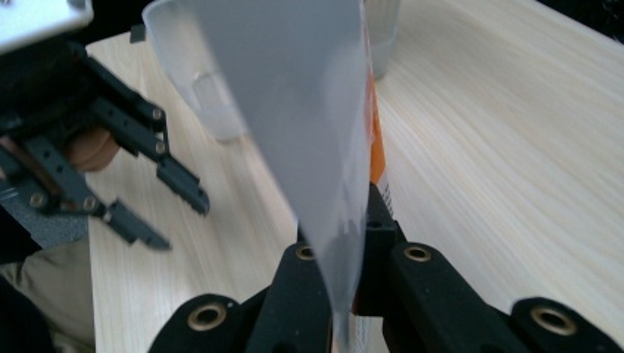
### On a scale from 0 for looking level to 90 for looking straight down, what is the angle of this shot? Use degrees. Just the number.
55

